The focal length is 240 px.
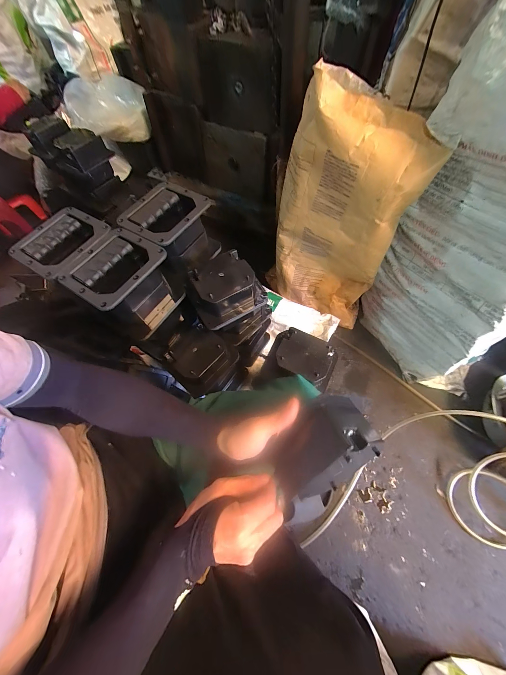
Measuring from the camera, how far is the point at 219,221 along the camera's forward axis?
1224 mm

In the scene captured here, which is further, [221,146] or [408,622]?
[221,146]

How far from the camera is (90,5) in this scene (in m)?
1.612

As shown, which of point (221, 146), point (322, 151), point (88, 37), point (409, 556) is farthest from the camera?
point (88, 37)

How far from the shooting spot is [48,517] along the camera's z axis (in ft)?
1.053

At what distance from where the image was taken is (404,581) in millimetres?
626

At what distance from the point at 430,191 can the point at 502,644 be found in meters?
1.067

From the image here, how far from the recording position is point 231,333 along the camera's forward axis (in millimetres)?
627

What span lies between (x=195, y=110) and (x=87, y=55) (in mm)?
1231

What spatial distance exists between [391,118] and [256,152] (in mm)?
733

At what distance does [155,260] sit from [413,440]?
3.039 feet

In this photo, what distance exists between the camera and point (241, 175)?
4.042 feet

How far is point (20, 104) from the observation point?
3.769 feet

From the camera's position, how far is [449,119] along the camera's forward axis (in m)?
0.454

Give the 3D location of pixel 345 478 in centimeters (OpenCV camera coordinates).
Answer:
(26.4, 40.2, 69.6)

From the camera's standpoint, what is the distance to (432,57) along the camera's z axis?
558 mm

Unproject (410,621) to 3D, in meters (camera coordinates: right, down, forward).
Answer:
(0.384, 0.693, 0.595)

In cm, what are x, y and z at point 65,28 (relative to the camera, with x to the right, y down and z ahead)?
(-118.9, -196.0, 154.4)

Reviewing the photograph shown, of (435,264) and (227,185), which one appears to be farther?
(227,185)

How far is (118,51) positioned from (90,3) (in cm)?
64.9

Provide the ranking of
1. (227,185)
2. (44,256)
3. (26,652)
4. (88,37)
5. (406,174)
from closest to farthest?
1. (26,652)
2. (44,256)
3. (406,174)
4. (227,185)
5. (88,37)

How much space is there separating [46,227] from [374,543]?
3.572 ft

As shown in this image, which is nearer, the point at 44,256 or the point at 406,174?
the point at 44,256
